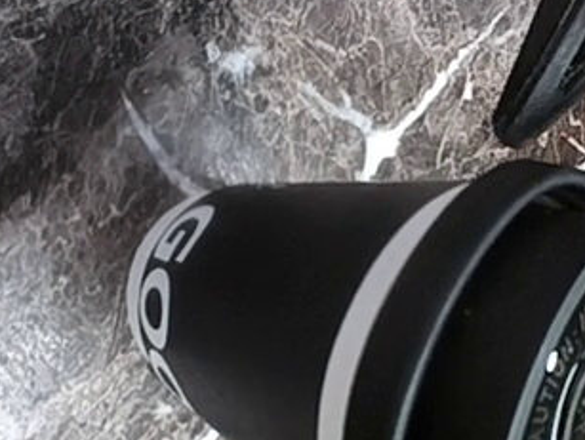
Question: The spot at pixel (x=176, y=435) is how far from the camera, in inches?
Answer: 7.6 in

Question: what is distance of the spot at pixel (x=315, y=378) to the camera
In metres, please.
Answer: 0.102 m

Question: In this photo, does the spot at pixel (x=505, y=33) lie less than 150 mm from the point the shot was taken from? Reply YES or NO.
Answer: NO

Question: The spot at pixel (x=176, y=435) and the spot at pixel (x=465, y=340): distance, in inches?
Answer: 5.1 in

